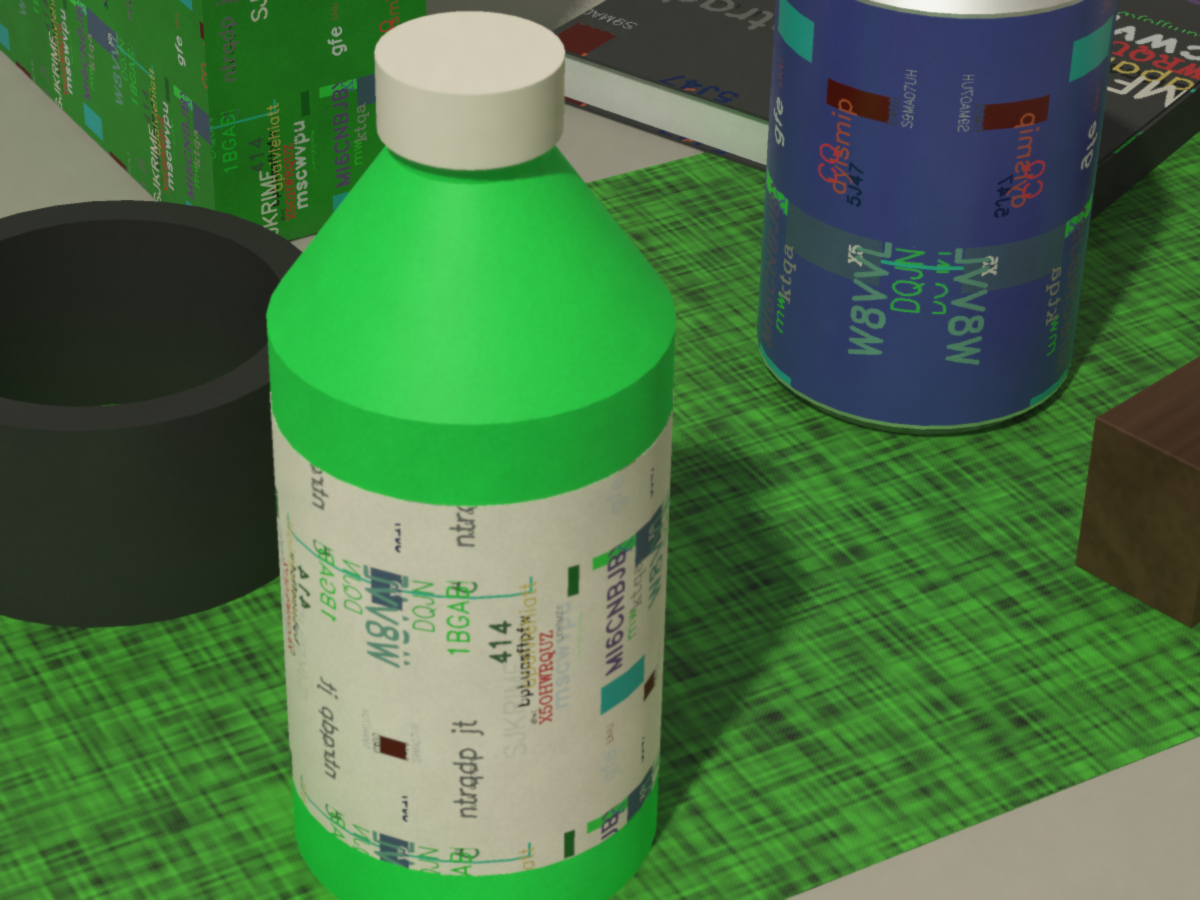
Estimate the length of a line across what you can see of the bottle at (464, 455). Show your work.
Physical size ≈ 6.6 cm
Opposite edges: (274, 455), (670, 455)
Size in pixels = 670 − 274 = 396 px
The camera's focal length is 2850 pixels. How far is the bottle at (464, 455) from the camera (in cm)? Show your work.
Depth = focal length × physical size / size in pixels = 2850 × 6.6 / 396 = 47.5 cm
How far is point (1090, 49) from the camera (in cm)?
60.3
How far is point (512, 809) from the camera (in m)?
0.492
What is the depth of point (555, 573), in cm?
46.7
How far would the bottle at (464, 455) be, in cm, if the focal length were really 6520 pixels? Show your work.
Depth = focal length × physical size / size in pixels = 6520 × 6.6 / 396 = 108.7 cm
